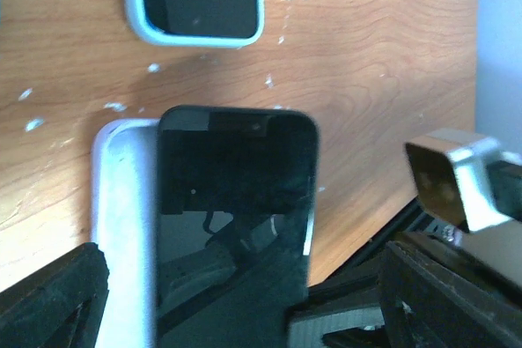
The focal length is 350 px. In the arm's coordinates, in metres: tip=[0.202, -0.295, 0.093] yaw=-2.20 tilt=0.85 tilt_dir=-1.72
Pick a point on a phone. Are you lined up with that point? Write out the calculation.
Phone: pixel (237, 207)
Where the gripper would land, going straight down: (115, 207)
Gap right in the image ≈ 0.037 m
Gap up in the image ≈ 0.001 m
Image right, in the arm's axes = (cos(yaw), sin(yaw)) = (cos(-2.20), sin(-2.20)) = (-0.589, -0.808)
Image up, in the arm's axes = (-sin(yaw), cos(yaw)) = (0.808, -0.589)
Move = gap right · image right + gap up · image up = 0.037 · (-0.589, -0.808) + 0.001 · (0.808, -0.589) = (-0.021, -0.030) m
Goal = tip + move = (0.202, -0.295) + (-0.021, -0.030) = (0.181, -0.325) m
Length of the move = √((-0.021)² + (-0.030)²) = 0.037 m
Lined up (within 0.02 m)? 0.037 ≥ 0.02, so no
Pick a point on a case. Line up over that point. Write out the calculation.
Case: pixel (123, 225)
Where the gripper would land, going straight down: (115, 207)
Gap right in the image ≈ 0.003 m
Gap up in the image ≈ -0.010 m
Image right, in the arm's axes = (cos(yaw), sin(yaw)) = (cos(-2.20), sin(-2.20)) = (-0.589, -0.808)
Image up, in the arm's axes = (-sin(yaw), cos(yaw)) = (0.808, -0.589)
Move = gap right · image right + gap up · image up = 0.003 · (-0.589, -0.808) + (-0.010) · (0.808, -0.589) = (-0.010, 0.003) m
Goal = tip + move = (0.202, -0.295) + (-0.010, 0.003) = (0.192, -0.292) m
Length of the move = √((-0.010)² + 0.003²) = 0.010 m
Lined up before moving (within 0.02 m)? 0.010 < 0.02, so yes
